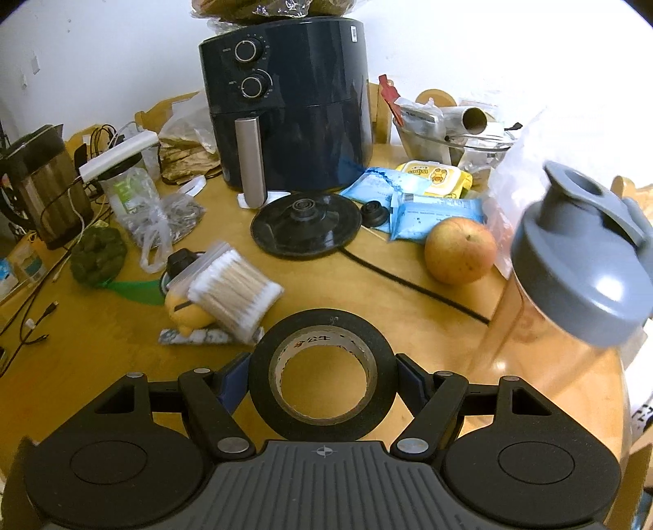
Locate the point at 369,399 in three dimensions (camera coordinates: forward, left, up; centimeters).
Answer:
(11.9, -1.9, -4.7)

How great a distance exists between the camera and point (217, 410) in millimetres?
70

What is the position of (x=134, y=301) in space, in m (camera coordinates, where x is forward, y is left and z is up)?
(0.351, 0.253, -0.023)

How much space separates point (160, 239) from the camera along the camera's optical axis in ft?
1.338

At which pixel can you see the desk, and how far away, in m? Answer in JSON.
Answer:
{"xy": [103, 350], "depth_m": 0.300}

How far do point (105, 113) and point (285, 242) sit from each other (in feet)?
3.592

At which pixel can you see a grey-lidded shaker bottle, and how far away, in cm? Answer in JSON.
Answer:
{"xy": [571, 277], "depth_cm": 9.8}

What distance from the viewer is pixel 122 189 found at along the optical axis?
451mm

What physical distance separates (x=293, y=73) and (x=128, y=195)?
36.5cm

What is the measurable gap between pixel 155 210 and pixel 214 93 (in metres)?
0.208

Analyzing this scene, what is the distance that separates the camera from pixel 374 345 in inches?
5.22

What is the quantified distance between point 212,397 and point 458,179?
435 mm

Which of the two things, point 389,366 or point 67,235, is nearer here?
point 389,366

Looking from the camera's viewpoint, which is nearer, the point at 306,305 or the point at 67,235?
the point at 306,305

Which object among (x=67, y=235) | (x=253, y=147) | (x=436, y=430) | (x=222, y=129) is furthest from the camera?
(x=67, y=235)

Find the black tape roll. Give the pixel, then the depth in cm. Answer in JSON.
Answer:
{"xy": [323, 372], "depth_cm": 27.1}

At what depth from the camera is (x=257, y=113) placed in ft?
1.202

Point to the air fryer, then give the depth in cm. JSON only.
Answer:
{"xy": [285, 110], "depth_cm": 37.1}

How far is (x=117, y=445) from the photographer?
1.84 inches

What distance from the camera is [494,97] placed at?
1.505 ft

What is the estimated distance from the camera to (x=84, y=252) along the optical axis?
1.235ft
